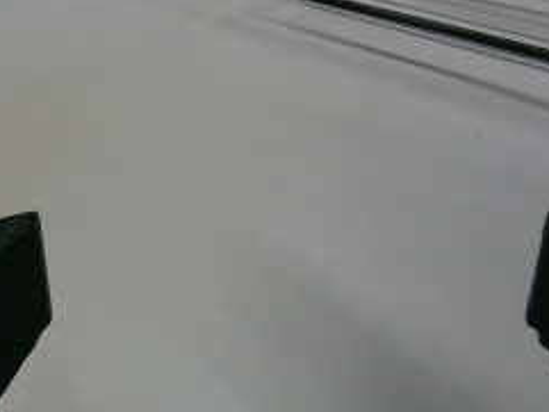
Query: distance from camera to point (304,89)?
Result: 22.8 centimetres.
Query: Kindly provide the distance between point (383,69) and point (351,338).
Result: 12.9 centimetres.
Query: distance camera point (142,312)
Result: 17.0 centimetres.
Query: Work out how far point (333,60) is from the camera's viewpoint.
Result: 23.7 centimetres.
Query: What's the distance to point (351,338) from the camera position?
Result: 15.5 centimetres.
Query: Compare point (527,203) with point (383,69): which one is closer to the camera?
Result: Point (527,203).
